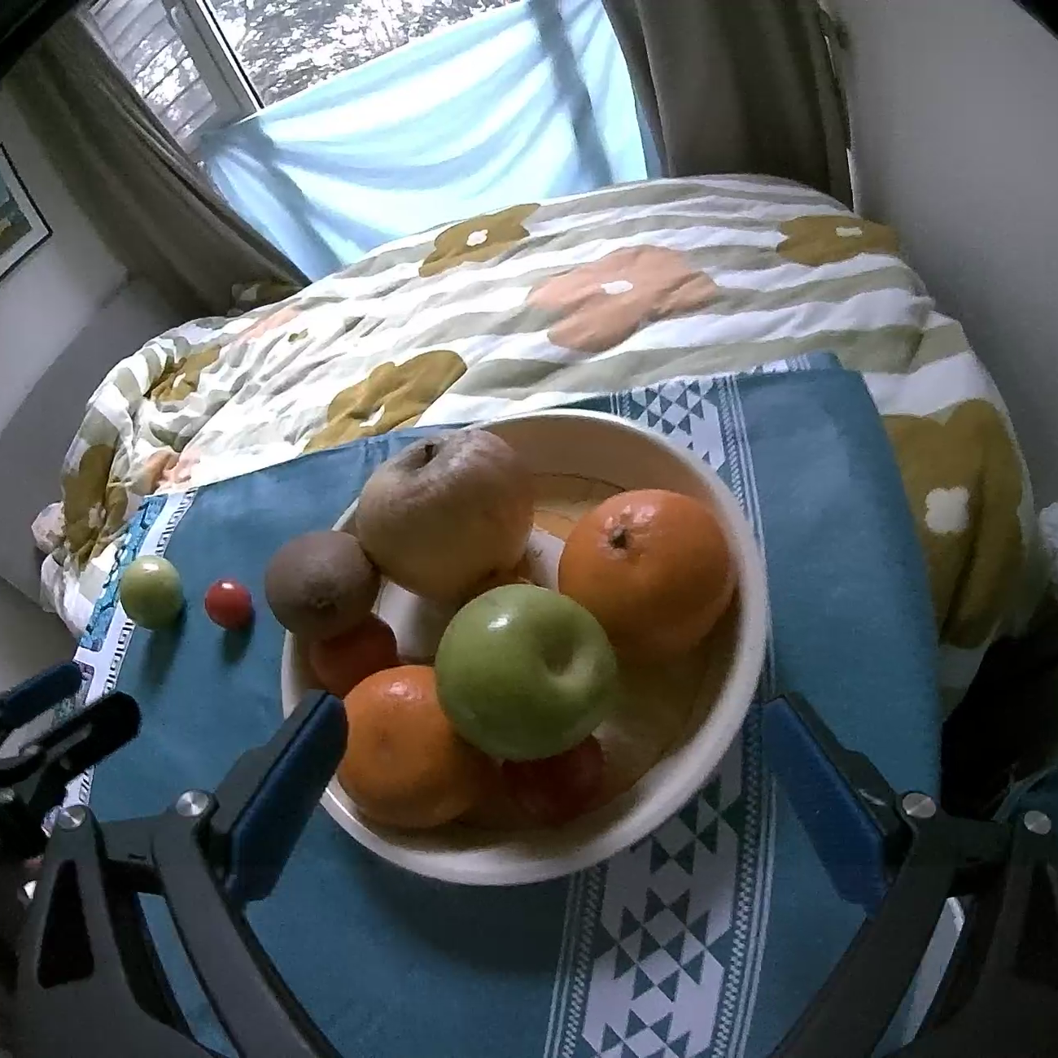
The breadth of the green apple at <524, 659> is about 50 mm.
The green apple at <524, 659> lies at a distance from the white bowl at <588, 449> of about 129 mm.
